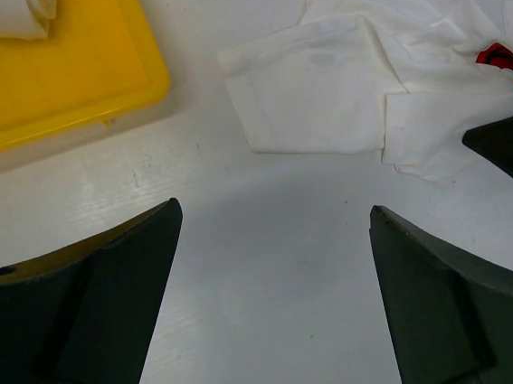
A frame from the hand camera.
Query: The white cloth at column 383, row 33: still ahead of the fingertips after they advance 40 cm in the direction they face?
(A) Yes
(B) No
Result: (B)
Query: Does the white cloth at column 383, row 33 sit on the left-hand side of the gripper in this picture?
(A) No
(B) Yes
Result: (A)
